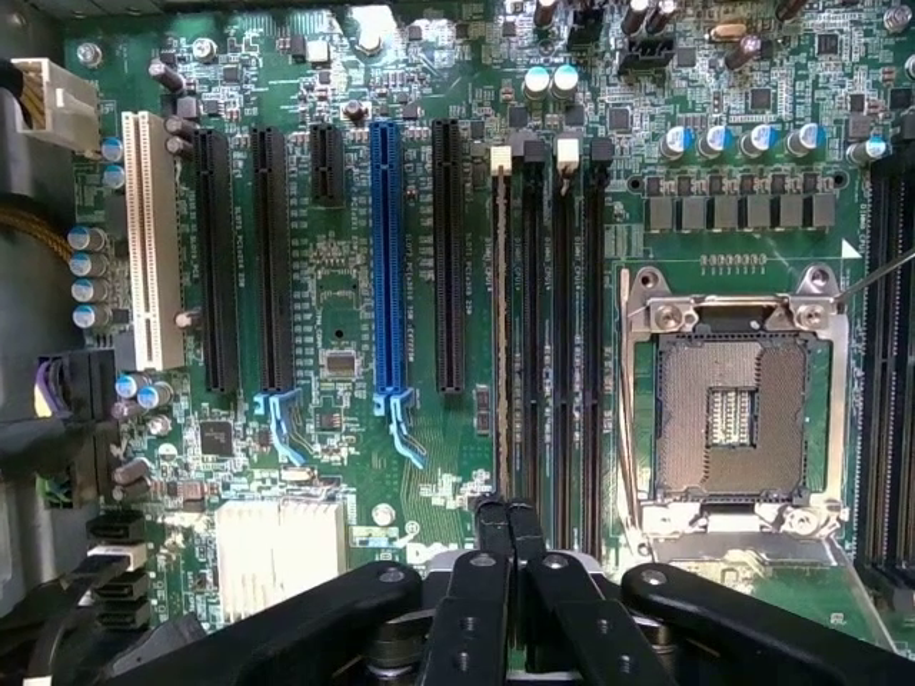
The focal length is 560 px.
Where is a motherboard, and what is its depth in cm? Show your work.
Pixel: (421, 257)
Edges: (77, 325), (899, 325)
Apparent span = 899 − 77 = 822 px
Physical span ≈ 27.9 cm
Depth = focal length × physical span ÷ apparent span = 560 × 27.9 ÷ 822 = 19.0 cm
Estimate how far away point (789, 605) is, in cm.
19.6
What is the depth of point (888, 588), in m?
0.18
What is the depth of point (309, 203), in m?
0.20
